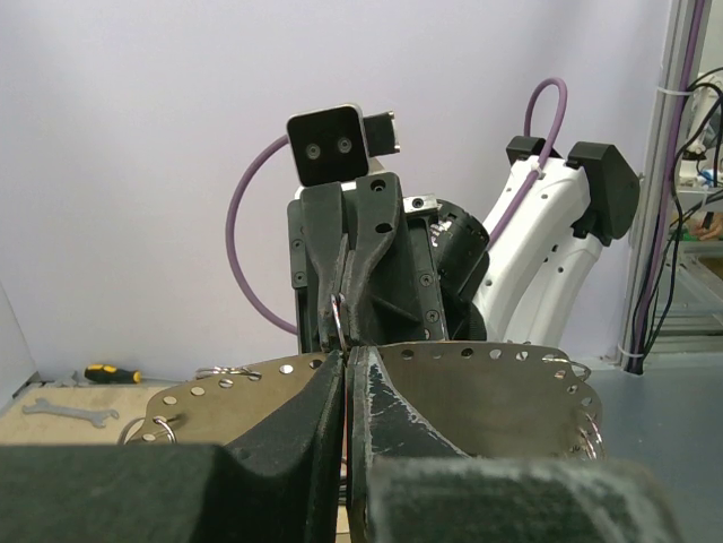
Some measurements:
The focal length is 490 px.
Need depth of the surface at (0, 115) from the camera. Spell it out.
seventy-two centimetres
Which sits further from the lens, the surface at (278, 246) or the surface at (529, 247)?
the surface at (278, 246)
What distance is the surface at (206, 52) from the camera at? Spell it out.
sixty-five centimetres
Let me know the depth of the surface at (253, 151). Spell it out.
seventy centimetres
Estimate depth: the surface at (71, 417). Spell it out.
seventy-six centimetres
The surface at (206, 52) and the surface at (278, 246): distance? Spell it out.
twenty-eight centimetres
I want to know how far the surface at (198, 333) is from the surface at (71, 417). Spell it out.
twenty-two centimetres
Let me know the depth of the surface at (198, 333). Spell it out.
eighty-four centimetres
